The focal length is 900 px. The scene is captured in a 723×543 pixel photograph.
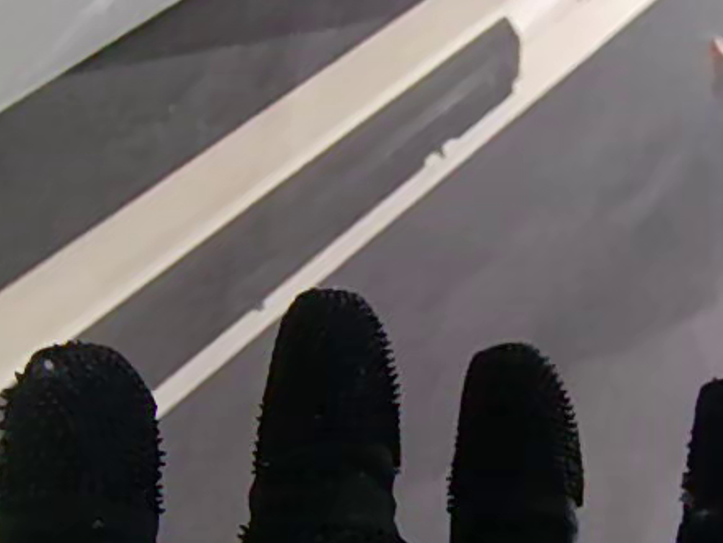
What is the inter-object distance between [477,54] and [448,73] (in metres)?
0.031

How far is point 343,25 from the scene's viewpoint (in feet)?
2.020

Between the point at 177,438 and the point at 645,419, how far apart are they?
329mm

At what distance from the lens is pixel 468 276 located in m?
0.604

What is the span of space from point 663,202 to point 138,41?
1.279 feet

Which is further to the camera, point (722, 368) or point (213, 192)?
point (722, 368)

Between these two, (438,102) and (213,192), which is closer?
(213,192)

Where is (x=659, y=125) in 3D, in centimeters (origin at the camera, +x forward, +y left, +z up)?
(69.8, -24.0, 11.7)

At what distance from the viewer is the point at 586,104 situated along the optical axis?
67.6 centimetres

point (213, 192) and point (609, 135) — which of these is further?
point (609, 135)

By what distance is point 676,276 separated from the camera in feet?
2.200

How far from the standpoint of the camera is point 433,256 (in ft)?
1.966

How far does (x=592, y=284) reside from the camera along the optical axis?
64.0 cm

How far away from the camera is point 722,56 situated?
29.04 inches

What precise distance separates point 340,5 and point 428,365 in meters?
0.245

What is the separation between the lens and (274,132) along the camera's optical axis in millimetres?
580

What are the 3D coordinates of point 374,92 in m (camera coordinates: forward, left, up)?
(0.612, -0.012, 0.118)

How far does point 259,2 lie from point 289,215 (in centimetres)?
13.8

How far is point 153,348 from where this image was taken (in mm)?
517

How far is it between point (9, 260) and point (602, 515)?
1.313ft

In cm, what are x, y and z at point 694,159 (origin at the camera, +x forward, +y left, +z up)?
(70.3, -27.1, 9.1)
